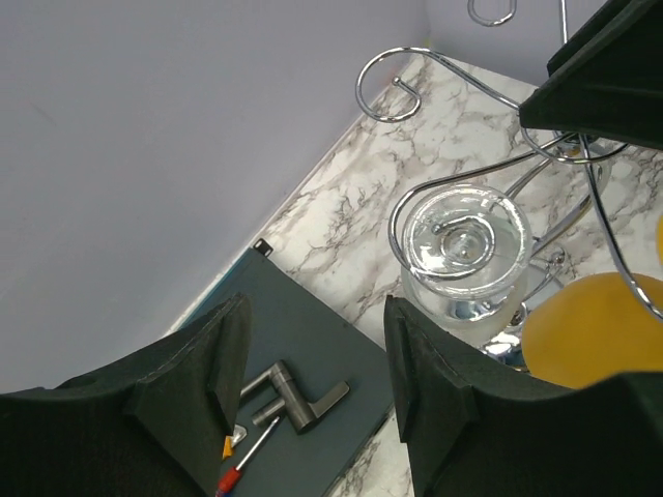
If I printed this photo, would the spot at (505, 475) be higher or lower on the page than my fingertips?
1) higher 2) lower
2) lower
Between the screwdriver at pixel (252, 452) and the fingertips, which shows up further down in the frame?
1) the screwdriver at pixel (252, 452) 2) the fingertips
1) the screwdriver at pixel (252, 452)
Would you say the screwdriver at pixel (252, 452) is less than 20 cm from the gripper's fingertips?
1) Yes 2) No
2) No
